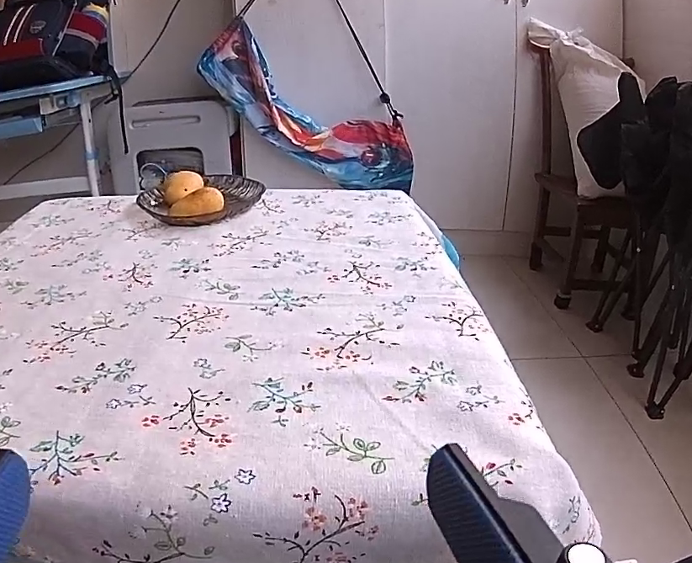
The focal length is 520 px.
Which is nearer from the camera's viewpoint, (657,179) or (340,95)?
(657,179)

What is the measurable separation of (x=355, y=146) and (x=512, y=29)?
23.29 inches

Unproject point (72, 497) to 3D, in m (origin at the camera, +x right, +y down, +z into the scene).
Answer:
(-0.123, 0.101, 0.201)

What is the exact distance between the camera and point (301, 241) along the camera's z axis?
504 millimetres

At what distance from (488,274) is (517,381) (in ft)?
3.985

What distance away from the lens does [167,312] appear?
0.368 meters

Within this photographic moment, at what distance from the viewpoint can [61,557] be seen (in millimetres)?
202

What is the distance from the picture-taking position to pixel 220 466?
0.228 metres

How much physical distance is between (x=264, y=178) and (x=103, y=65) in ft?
1.786

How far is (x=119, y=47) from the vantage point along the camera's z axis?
1.405m

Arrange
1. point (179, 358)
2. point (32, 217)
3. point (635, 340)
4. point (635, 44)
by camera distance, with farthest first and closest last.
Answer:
1. point (635, 44)
2. point (635, 340)
3. point (32, 217)
4. point (179, 358)

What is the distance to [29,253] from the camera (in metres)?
0.465

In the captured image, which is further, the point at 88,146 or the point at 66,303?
the point at 88,146

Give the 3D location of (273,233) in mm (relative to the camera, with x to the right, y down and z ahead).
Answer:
(-72, -49, 520)

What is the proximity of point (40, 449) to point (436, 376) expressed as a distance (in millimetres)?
228

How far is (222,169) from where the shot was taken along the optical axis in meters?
1.389

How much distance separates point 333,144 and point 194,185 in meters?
0.800

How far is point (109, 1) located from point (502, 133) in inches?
45.89

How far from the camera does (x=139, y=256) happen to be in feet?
1.523

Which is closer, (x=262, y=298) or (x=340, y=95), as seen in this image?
(x=262, y=298)

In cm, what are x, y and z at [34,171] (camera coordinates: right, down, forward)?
(-101.4, -38.9, 147.3)

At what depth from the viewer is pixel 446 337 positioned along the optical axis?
345mm

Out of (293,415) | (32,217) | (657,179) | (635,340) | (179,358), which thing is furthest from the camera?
(635,340)
